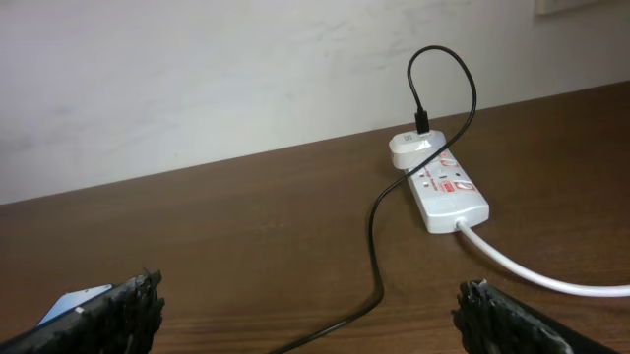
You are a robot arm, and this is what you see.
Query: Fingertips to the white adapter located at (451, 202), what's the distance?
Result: Approx. 29 cm
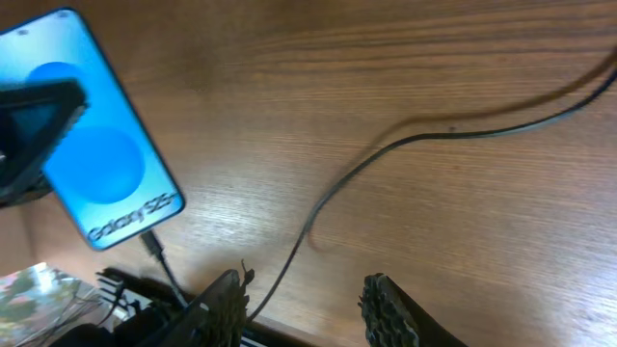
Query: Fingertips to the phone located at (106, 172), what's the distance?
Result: Approx. 19 cm
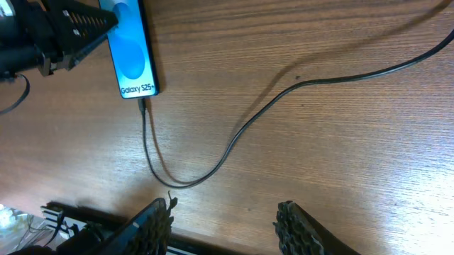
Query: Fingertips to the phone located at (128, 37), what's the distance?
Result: Approx. 31 cm
